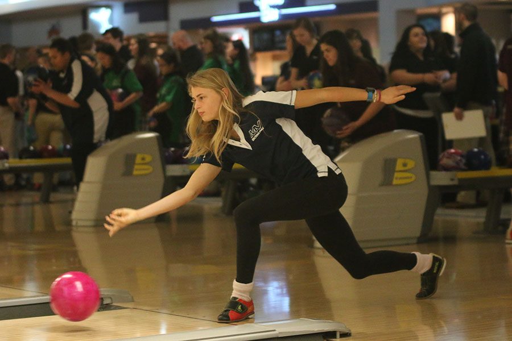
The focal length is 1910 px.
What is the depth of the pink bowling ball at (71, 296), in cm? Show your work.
Opposite edges: (49, 296), (100, 296)
Physical span ≈ 20.8 cm
Span in the image = 100 - 49 = 51 px
Distance = focal length · physical span / span in the image = 1910 · 20.8 / 51 = 779.0 cm
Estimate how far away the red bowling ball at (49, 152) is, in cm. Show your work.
Opposite edges: (39, 151), (57, 151)
Physical span ≈ 19.1 cm
Span in the image = 57 - 39 = 18 px
Distance = focal length · physical span / span in the image = 1910 · 19.1 / 18 = 2026.7 cm
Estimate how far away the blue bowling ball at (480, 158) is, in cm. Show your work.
Opposite edges: (465, 159), (491, 159)
Physical span ≈ 19.2 cm
Span in the image = 491 - 465 = 26 px
Distance = focal length · physical span / span in the image = 1910 · 19.2 / 26 = 1410.5 cm
